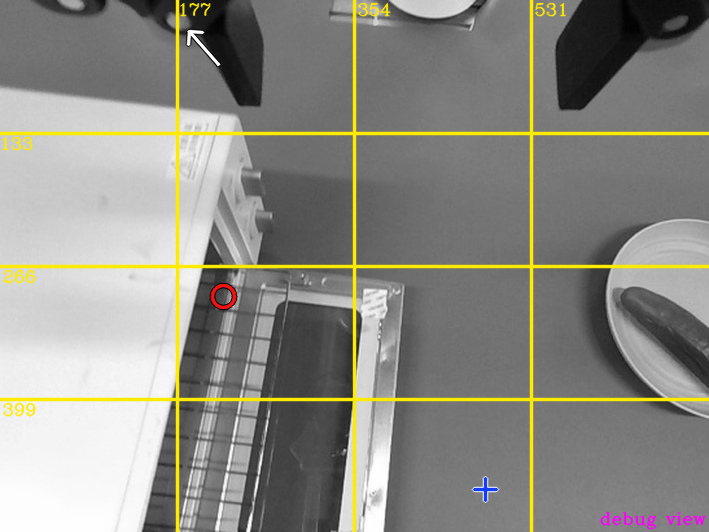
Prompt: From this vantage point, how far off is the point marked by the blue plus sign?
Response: 478 mm.

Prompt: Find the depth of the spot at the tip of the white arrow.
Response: 99 mm.

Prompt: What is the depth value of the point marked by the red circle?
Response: 505 mm.

